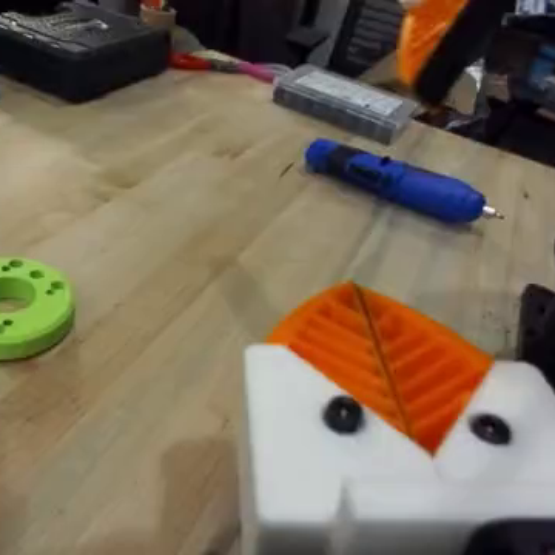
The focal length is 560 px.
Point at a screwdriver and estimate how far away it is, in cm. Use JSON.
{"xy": [395, 176], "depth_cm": 61.9}
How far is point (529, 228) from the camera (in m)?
0.66
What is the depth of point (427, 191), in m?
0.61
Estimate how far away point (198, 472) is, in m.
0.32
